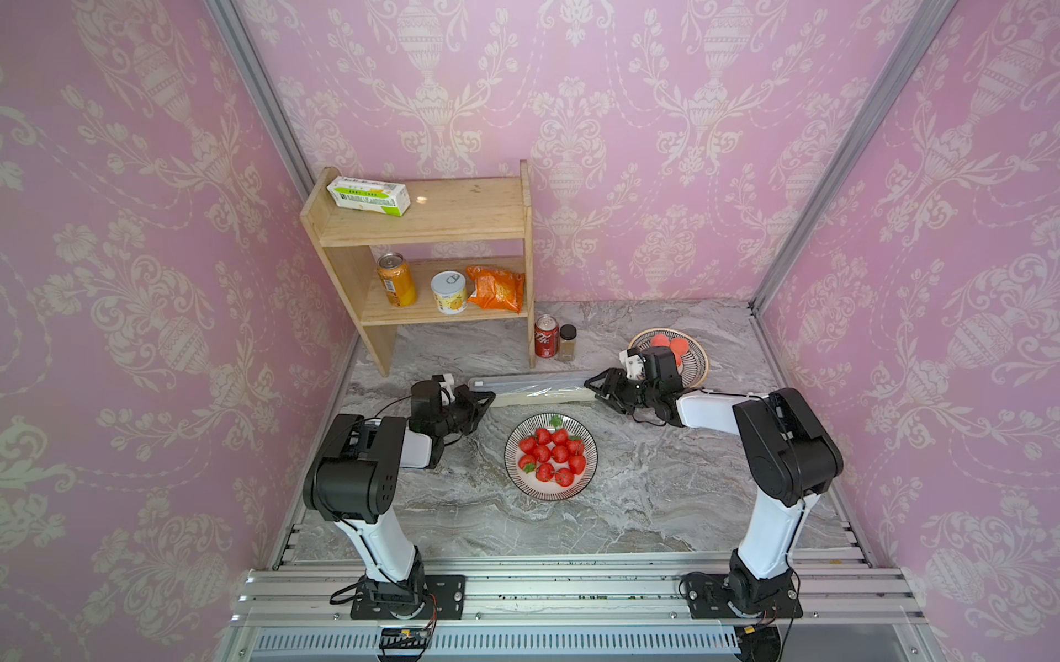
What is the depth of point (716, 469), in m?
0.910
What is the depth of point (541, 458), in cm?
89.6
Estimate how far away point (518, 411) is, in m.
1.004
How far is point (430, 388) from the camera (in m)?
0.791
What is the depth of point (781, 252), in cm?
110.4
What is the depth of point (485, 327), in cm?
117.5
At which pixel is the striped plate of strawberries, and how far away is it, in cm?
(529, 484), 87.2 cm
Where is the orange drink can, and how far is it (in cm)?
(398, 277), 85.2 cm
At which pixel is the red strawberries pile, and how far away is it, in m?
(559, 455), 0.893 m
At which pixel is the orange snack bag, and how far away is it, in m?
(494, 289), 0.900 m
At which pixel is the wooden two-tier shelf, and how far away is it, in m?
(345, 244), 0.742 m
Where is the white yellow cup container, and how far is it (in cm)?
(450, 290), 88.0 cm
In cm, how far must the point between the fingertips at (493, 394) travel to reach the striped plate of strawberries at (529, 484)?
21.9
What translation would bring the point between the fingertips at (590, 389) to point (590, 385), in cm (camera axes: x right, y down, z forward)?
-0.5, -1.2, -3.8
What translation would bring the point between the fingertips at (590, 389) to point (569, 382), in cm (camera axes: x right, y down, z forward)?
-4.8, -1.3, 2.4
